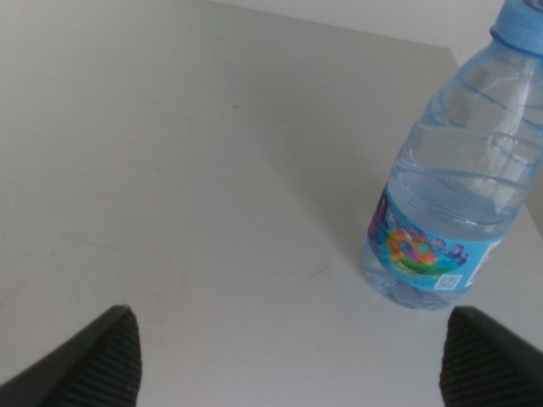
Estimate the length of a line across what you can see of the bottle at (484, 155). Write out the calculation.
True size ≈ 5.7 cm
Endpoints: (419, 120), (531, 181)
Size in the image = sqrt((531 - 419)^2 + (181 - 120)^2) = 128 px
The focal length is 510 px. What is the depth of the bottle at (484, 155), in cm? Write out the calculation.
Depth = focal length * true size / size in the image = 510 * 5.7 / 128 = 22.7 cm
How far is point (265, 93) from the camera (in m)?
0.447
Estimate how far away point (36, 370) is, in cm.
8.6
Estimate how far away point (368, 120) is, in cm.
44.4
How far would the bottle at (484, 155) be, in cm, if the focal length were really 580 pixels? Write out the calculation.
Depth = focal length * true size / size in the image = 580 * 5.7 / 128 = 25.8 cm
